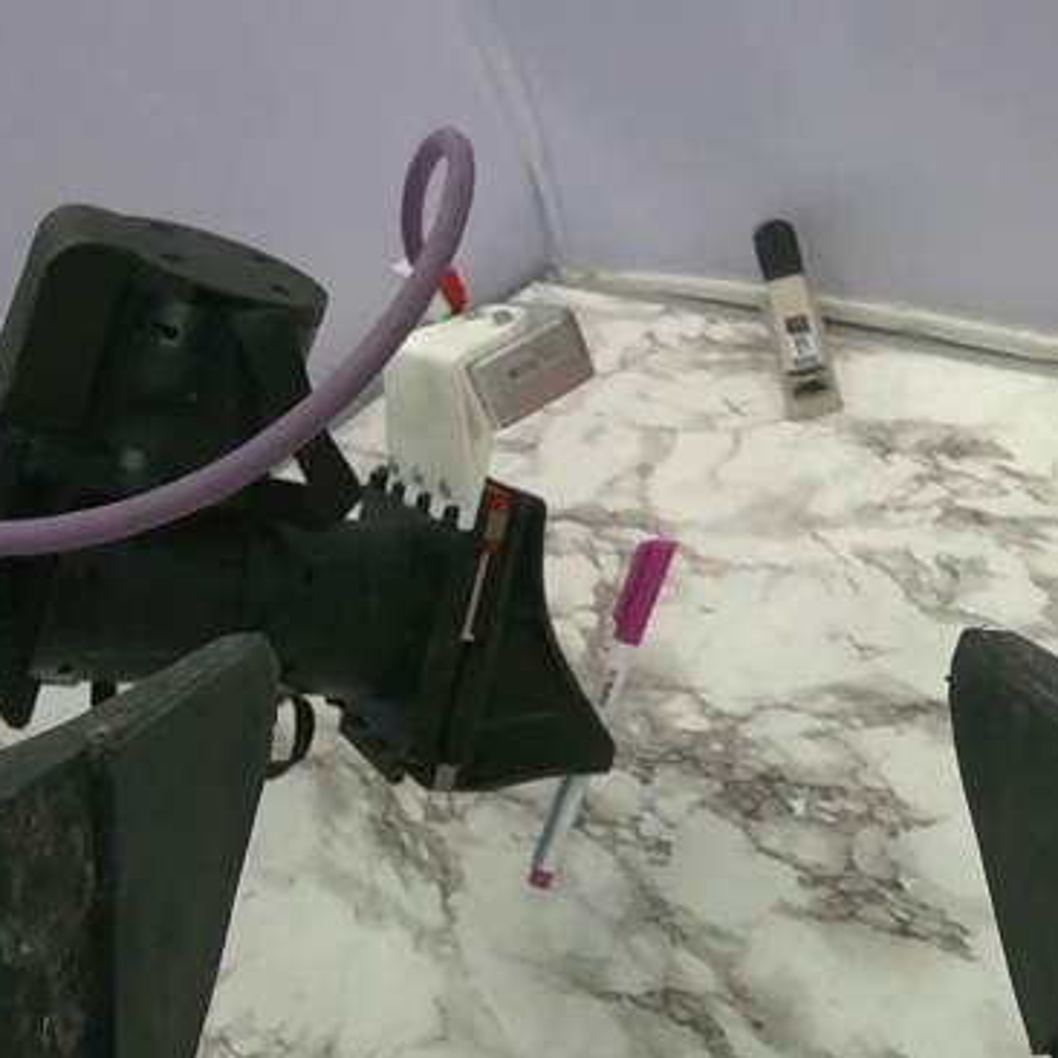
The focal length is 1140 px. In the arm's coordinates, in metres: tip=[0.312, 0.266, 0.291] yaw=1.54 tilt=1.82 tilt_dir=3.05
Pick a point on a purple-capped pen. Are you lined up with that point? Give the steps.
Purple-capped pen: pixel (654, 553)
Where the gripper would land if lowered straight down: below the picture
Error right in the picture ≈ -0.033 m
Error up in the picture ≈ 0.233 m
Picture right, in the arm's axes = (cos(yaw), sin(yaw)) = (cos(1.54), sin(1.54)) = (0.031, 1.000)
Picture up, in the arm's axes = (-sin(yaw), cos(yaw)) = (-1.000, 0.031)
Move = error right × picture right + error up × picture up = -0.033 × (0.031, 1.000) + 0.233 × (-1.000, 0.031) = (-0.234, -0.026) m
New position = tip + move = (0.312, 0.266) + (-0.234, -0.026) = (0.078, 0.240) m
Distance to move = √((-0.234)² + (-0.026)²) = 0.235 m
Lined up (within 0.02 m)? 0.235 ≥ 0.02, so no
